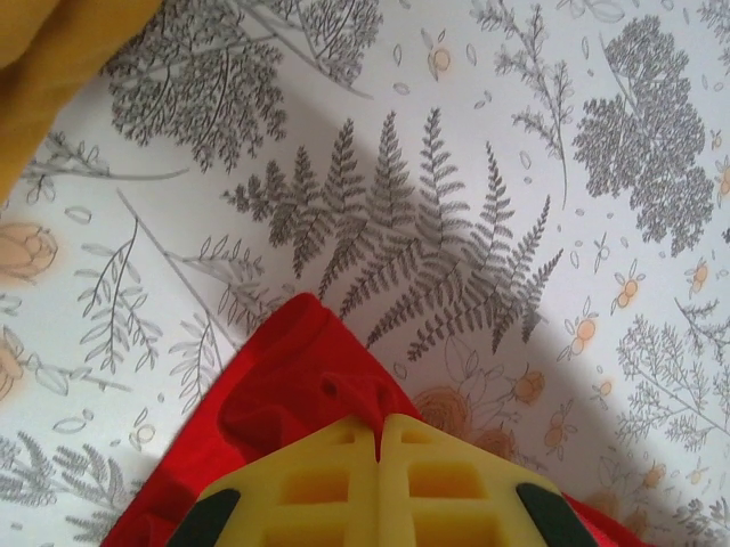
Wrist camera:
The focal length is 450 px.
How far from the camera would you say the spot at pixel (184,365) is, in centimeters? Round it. 16 cm
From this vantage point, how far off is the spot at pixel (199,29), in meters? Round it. 0.14 m
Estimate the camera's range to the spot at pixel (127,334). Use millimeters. 149 mm
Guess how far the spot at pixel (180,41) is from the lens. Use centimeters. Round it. 14 cm
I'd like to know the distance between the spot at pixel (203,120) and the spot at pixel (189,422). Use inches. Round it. 4 in
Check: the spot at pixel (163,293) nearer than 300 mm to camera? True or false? true
